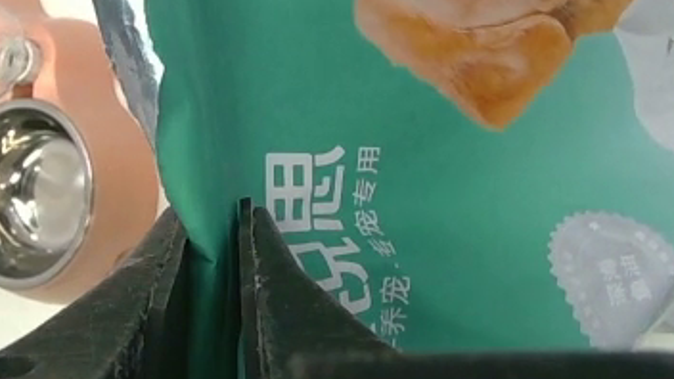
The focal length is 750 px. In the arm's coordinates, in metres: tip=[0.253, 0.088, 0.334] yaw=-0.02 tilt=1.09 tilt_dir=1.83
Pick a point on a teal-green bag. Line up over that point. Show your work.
Teal-green bag: at (410, 12)
Spot straight below the gripper: (495, 225)
Gap right in the picture ≈ 0.030 m (as if seen from straight overhead; perspective puts the point's pixel left of the landing spot)
Gap up in the picture ≈ 0.049 m
Picture right, in the arm's axes = (cos(yaw), sin(yaw)) = (cos(-0.02), sin(-0.02)) = (1.000, -0.020)
Picture up, in the arm's axes = (-sin(yaw), cos(yaw)) = (0.020, 1.000)
Move = gap right · picture right + gap up · picture up = 0.030 · (1.000, -0.020) + 0.049 · (0.020, 1.000) = (0.031, 0.048) m
Target = tip + move = (0.253, 0.088) + (0.031, 0.048) = (0.284, 0.136) m
Distance to move = √(0.031² + 0.048²) = 0.057 m
Lined up before the move (within 0.02 m)? 0.057 ≥ 0.02, so no
